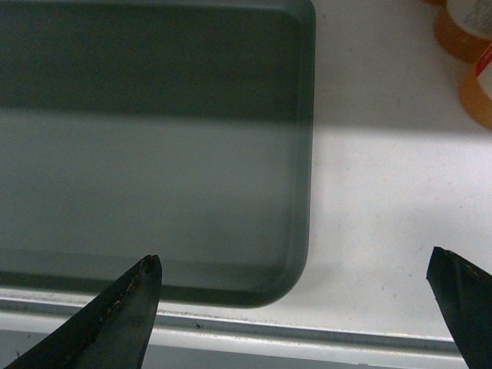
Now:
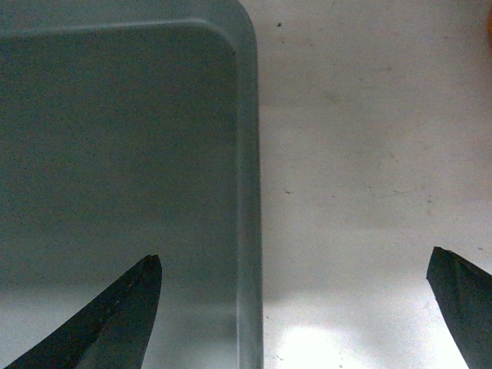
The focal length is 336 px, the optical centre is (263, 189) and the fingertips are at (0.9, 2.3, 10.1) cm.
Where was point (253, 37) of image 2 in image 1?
[314, 18]
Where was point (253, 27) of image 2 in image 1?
[314, 13]
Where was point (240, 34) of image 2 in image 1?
[306, 15]
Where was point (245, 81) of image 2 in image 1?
[306, 42]
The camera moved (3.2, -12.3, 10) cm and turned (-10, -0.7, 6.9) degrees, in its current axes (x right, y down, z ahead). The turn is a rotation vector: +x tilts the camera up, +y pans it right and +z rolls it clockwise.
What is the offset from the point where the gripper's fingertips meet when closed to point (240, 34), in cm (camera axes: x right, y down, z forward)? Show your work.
Same point in image 1: (306, 15)
Lens distortion: small
Corrected for the turn = (306, 15) rotated by (10, 0.7, -6.9) degrees = (288, -73)
Parallax in y = -73 − 34 = -107 px
Pixels from centre = -73 − 189 = -262 px
Depth = (focal length × move down − pixels from centre × move ahead) ÷ parallax = (336 × (-12.3) − (-262) × 10) ÷ (-107) = (-4132.8 − (-2620)) ÷ (-107) = -1512.8 ÷ (-107) = 14.1 cm
Right of the camera = (x − centre x) × depth ÷ focal length = (240 − 263) × 14.1 ÷ 336 = -1.0 cm
Down from the camera = (y − centre y) × depth ÷ focal length = (34 − 189) × 14.1 ÷ 336 = -6.5 cm
From the fingertips = (right, down, depth) − fingertips = (-1.0, -6.5, 14.1) − (0.9, 2.3, 10.1) = (-1.9, -8.8, 4.0) cm
Would closing now pinch that exact spot? no
